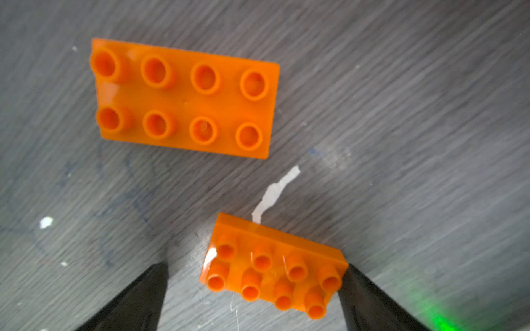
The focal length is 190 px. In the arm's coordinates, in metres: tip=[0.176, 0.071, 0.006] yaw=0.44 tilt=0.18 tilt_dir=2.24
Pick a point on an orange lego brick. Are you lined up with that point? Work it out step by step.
Orange lego brick: at (275, 269)
Going straight down, the gripper lands at: (259, 272)
Error right in the image ≈ 0.008 m
Error up in the image ≈ 0.010 m
Image right, in the arm's axes = (cos(yaw), sin(yaw)) = (cos(0.44), sin(0.44)) = (0.905, 0.426)
Image up, in the arm's axes = (-sin(yaw), cos(yaw)) = (-0.426, 0.905)
Move = error right × image right + error up × image up = 0.008 × (0.905, 0.426) + 0.010 × (-0.426, 0.905) = (0.003, 0.012) m
Goal = tip + move = (0.176, 0.071) + (0.003, 0.012) = (0.179, 0.083) m
Distance to move = √(0.003² + 0.012²) = 0.012 m
Lined up (within 0.02 m)? 0.012 < 0.02, so yes
